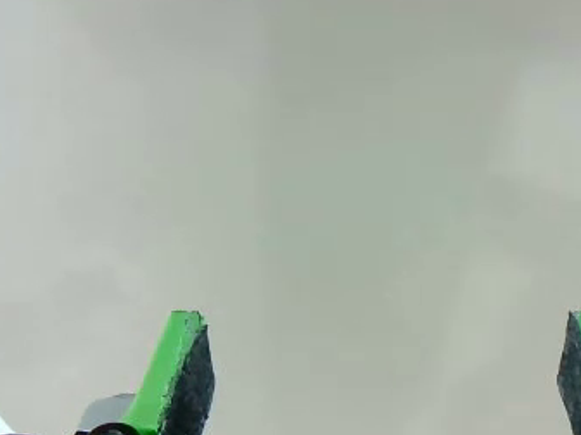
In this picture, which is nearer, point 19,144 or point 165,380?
point 165,380

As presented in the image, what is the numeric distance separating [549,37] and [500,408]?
8.49 inches

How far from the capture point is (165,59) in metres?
0.354

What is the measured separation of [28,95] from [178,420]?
31.4 centimetres

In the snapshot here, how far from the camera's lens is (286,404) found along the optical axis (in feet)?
1.175

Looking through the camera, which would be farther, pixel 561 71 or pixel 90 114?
pixel 90 114

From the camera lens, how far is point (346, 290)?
347mm

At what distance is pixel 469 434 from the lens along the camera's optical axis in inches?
13.46

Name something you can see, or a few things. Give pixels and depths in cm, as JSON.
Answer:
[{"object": "bare table", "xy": [393, 64], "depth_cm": 33.2}]

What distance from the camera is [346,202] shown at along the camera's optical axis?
13.50 inches

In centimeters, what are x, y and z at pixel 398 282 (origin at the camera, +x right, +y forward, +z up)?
(5.9, 34.2, -3.6)

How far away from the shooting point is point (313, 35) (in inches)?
13.32

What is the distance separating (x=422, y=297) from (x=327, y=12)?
6.61 inches

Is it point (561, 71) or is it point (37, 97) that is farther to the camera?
point (37, 97)

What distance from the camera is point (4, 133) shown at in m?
0.376

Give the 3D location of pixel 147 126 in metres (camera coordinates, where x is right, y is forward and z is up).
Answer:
(-0.084, 0.359, 0.052)

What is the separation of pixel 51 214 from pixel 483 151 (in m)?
0.262

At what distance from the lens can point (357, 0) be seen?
0.333m
